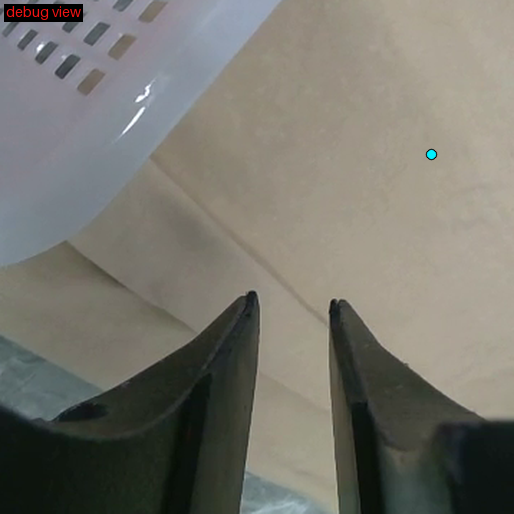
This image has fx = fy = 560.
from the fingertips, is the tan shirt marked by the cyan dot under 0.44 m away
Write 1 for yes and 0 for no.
1

